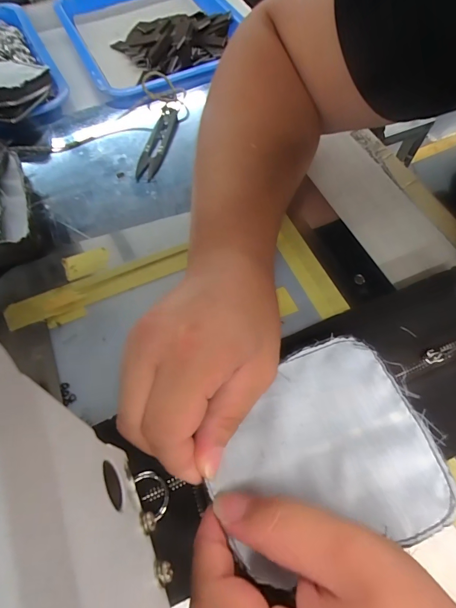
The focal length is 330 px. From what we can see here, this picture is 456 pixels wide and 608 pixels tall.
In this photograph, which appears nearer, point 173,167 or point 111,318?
point 111,318

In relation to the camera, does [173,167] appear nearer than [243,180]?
No

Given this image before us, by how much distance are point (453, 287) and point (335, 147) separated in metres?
0.20

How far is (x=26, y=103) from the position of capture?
36.5cm

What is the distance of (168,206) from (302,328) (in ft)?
0.57

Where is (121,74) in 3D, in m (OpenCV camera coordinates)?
(-0.151, -0.325, 0.470)

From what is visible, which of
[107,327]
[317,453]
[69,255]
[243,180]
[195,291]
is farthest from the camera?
[69,255]

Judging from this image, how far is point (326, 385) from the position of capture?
22.0 cm

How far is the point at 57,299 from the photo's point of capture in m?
0.28

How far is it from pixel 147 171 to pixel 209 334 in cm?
25.6

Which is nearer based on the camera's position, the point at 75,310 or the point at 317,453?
the point at 317,453

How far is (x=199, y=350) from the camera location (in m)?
0.15

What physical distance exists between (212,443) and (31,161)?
1.159 feet

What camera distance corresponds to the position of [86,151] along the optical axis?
358 millimetres

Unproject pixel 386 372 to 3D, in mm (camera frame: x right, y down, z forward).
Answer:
(104, 45, 218)

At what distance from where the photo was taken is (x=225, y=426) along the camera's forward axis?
17.9 centimetres

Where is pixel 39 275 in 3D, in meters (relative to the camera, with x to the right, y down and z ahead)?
(-0.165, -0.025, 0.290)

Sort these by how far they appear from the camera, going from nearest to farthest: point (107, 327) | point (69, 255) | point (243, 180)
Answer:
point (243, 180) → point (107, 327) → point (69, 255)

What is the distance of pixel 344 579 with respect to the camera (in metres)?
0.13

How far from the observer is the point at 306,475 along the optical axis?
0.623 ft

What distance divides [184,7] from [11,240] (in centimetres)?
50.9

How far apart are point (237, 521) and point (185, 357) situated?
8.4 cm

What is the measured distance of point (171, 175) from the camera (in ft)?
1.11
